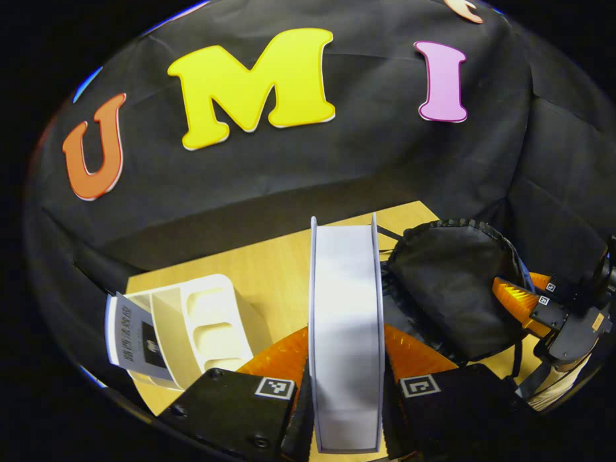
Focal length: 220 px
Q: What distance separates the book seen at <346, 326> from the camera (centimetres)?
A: About 10.2 cm from the camera.
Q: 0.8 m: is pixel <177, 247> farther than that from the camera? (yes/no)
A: No.
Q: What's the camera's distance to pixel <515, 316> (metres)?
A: 0.142 m or so.
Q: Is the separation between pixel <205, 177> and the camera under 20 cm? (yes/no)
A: No.
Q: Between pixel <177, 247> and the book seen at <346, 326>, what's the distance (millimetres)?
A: Best guess: 611 mm.
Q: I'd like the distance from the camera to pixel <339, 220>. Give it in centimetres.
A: Approximately 64.8 cm.
